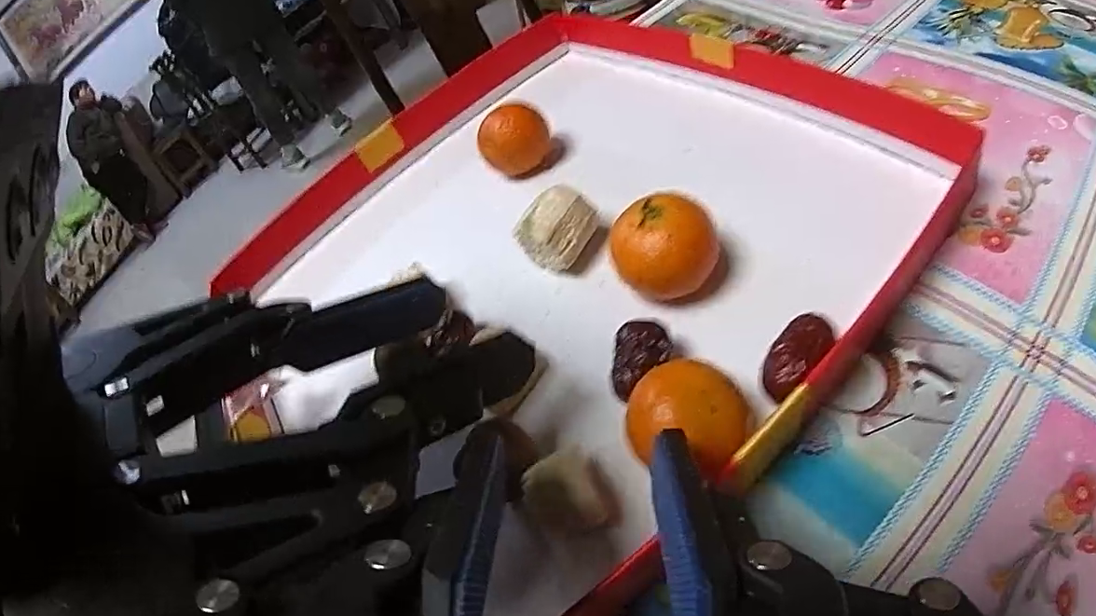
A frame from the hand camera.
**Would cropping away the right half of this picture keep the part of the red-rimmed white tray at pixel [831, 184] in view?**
no

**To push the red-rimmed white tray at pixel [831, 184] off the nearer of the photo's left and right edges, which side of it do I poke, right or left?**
left

